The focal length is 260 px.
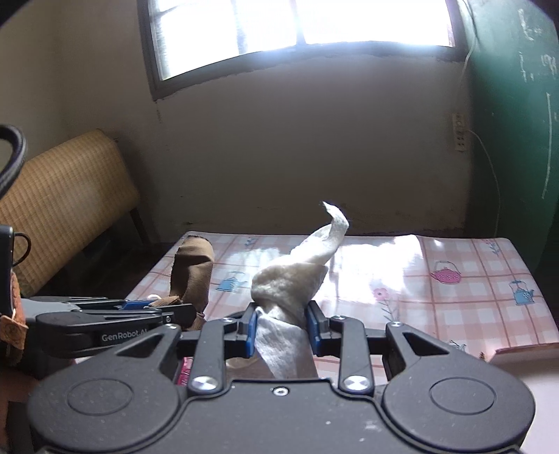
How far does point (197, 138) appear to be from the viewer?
109.9 cm

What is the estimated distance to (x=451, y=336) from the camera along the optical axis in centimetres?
32.0

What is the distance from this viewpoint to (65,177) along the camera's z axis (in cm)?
75.6

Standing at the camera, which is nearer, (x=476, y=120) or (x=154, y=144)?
(x=476, y=120)

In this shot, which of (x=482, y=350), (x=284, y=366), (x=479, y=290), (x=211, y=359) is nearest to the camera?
(x=211, y=359)

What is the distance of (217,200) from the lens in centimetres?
126.2

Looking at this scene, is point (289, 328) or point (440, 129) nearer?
point (289, 328)

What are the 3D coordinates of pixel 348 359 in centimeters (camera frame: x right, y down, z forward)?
(1.9, 3.3, 6.8)

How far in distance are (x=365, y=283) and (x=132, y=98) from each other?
133.9 cm

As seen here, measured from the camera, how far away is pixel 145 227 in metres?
1.411

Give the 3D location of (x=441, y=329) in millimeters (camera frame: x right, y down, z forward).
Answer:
(252, 132, 336)

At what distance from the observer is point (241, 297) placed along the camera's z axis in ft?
1.598

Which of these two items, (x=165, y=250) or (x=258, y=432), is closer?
(x=258, y=432)

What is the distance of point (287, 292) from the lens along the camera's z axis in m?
0.127

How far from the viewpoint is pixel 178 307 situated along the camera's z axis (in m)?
0.201

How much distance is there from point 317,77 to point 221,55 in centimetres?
45.9

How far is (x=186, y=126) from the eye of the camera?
1.071m

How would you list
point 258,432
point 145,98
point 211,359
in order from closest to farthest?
point 258,432 < point 211,359 < point 145,98

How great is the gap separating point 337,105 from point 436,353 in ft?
3.472

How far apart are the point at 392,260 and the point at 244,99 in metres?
0.892

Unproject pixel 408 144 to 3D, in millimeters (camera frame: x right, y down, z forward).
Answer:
(535, -423, 936)

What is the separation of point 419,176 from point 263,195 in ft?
2.377

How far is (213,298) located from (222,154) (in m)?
0.831
